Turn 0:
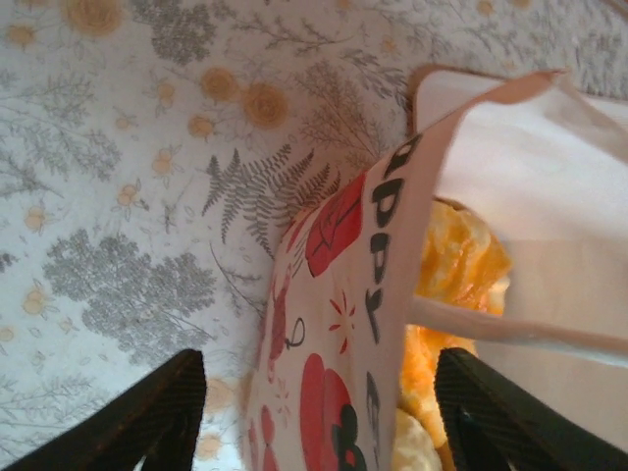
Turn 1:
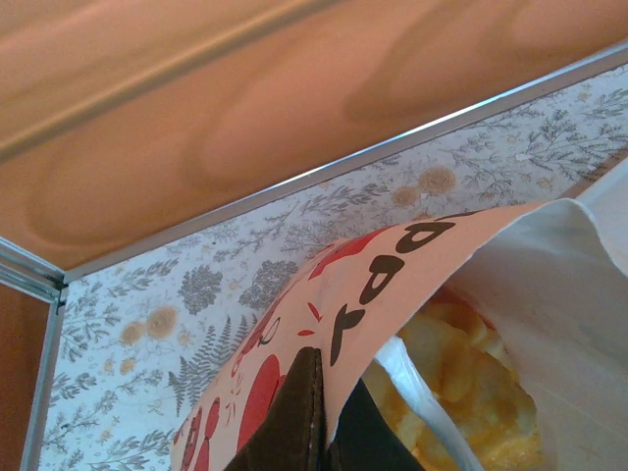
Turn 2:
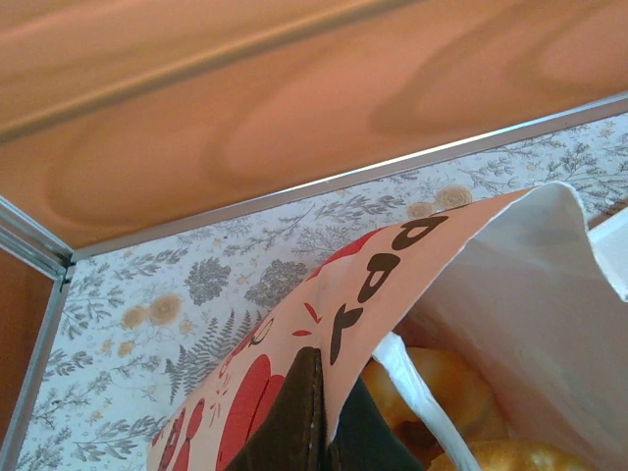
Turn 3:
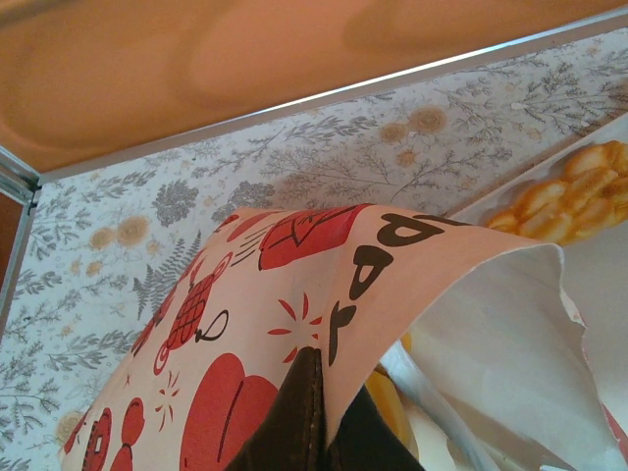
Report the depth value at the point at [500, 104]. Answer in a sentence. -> The point at [500, 104] has a depth from the camera of 40.6cm.
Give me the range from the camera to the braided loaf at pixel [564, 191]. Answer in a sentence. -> The camera's distance to the braided loaf at pixel [564, 191] comes out to 31.9cm.
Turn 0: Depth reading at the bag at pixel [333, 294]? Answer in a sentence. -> The depth of the bag at pixel [333, 294] is 13.9cm.
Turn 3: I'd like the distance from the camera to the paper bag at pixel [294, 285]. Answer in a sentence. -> The camera is separated from the paper bag at pixel [294, 285] by 11.8cm.
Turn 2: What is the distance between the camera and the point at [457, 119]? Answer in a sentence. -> The distance from the camera to the point at [457, 119] is 48.2cm.
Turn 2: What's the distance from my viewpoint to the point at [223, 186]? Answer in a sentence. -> The distance between the lens and the point at [223, 186] is 52.1cm.
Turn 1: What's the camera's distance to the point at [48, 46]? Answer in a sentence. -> Relative to the camera, the point at [48, 46] sits at a depth of 33.7cm.
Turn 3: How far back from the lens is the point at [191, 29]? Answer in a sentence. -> The z-distance from the camera to the point at [191, 29] is 40.9cm.
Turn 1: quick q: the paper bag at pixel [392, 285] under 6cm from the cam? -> Nope.
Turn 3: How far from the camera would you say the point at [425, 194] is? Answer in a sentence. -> The depth at the point at [425, 194] is 37.8cm.
